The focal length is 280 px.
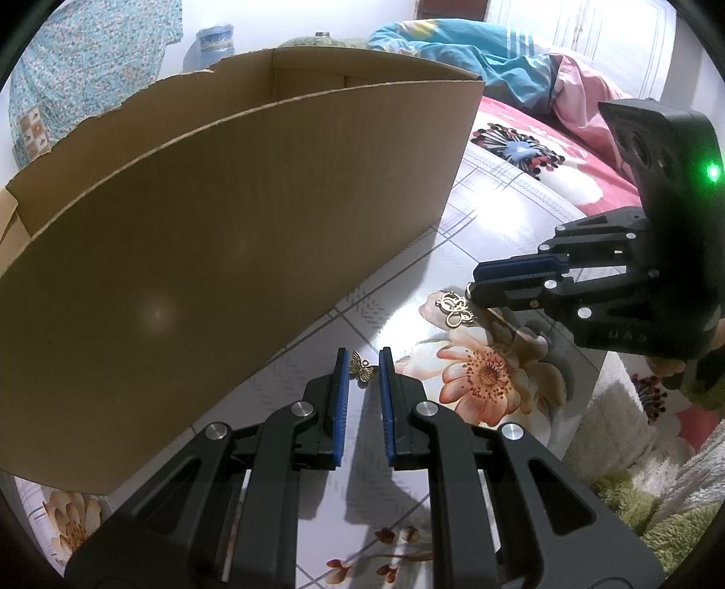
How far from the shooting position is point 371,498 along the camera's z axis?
3.70 inches

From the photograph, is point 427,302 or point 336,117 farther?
point 427,302

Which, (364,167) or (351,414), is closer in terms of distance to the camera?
(364,167)

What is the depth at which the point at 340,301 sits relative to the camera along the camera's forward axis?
0.154 meters

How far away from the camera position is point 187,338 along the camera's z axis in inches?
2.89

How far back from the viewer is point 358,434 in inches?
4.42

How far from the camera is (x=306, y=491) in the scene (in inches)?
3.69

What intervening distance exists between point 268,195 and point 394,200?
0.238ft

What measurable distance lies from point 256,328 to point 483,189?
217 mm

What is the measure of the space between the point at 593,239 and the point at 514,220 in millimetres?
84

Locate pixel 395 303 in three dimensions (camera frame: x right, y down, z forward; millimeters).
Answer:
(17, 9, 156)

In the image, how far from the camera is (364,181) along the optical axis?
9.6 centimetres

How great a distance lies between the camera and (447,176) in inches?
6.25

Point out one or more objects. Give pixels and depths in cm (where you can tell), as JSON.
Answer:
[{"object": "small bronze butterfly charm", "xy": [362, 368], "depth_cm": 13.2}, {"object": "large open cardboard box", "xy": [226, 249], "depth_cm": 6.6}, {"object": "gold charm", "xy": [455, 308], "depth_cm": 15.8}, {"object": "fluffy green-and-white blanket", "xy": [634, 453]}]

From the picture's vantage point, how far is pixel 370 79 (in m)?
0.161

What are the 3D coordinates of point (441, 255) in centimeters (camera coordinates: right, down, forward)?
(5.2, -2.2, 18.3)

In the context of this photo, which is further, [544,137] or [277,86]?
[544,137]

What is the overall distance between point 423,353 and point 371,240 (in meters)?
0.063
